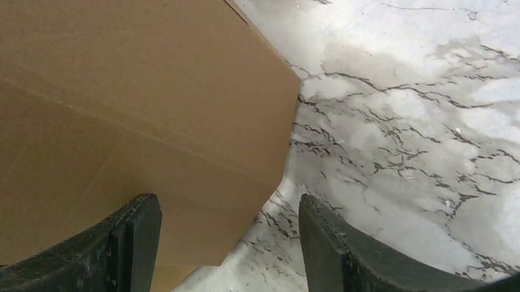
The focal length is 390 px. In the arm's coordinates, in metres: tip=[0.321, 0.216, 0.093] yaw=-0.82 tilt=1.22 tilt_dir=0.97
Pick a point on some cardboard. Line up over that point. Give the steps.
Cardboard: pixel (76, 82)
Where the gripper would land: (308, 221)
Offset right in the image ~ -0.009 m
Offset up in the image ~ 0.026 m
Image right, in the arm's axes = (cos(yaw), sin(yaw)) = (cos(-0.82), sin(-0.82)) = (0.682, -0.731)
Image up, in the arm's axes = (-sin(yaw), cos(yaw)) = (0.731, 0.682)
Move = offset right * image right + offset up * image up = -0.009 * (0.682, -0.731) + 0.026 * (0.731, 0.682) = (0.013, 0.024) m
Target = tip + move = (0.321, 0.216) + (0.013, 0.024) = (0.334, 0.240) m
Length of the move = sqrt(0.013**2 + 0.024**2) = 0.027 m
Lined up to begin with (within 0.02 m)? 0.027 >= 0.02, so no
